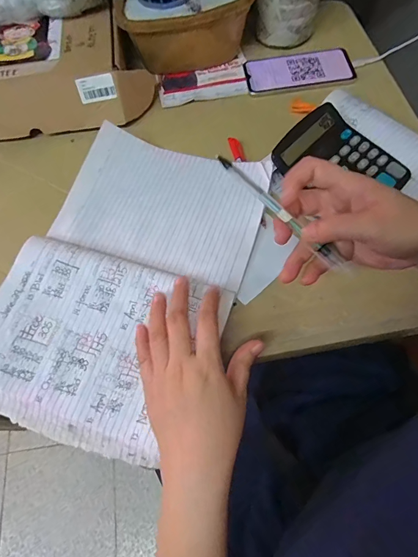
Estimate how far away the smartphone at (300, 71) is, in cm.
53.4
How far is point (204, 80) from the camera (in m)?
0.540
